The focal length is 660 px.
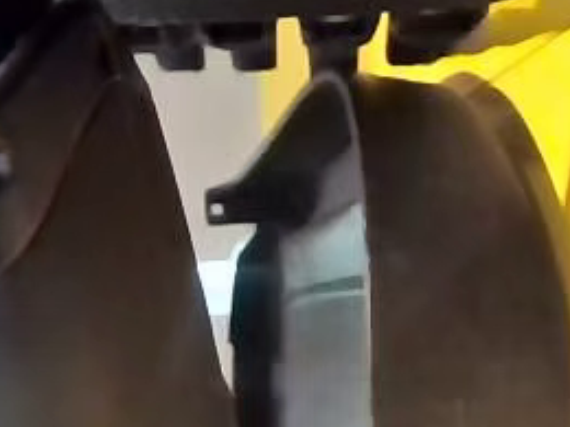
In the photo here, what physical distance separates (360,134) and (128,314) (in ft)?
0.186

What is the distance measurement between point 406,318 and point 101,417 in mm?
52

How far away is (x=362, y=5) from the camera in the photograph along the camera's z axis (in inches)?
3.17

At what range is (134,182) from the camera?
0.226 feet

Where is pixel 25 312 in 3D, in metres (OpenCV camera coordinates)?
(-0.020, 0.008, 0.052)

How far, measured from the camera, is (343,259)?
0.459 ft

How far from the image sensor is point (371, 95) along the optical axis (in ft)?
0.373

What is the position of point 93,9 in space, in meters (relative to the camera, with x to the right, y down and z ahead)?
(-0.019, -0.021, 0.064)

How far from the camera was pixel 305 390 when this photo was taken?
0.147 metres

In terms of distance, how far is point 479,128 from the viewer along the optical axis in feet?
0.376

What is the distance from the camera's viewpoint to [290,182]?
146 millimetres

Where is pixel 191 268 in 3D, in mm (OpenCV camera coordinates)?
(-12, 7, 85)

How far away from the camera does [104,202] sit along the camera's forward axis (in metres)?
0.062

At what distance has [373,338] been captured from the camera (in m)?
0.099
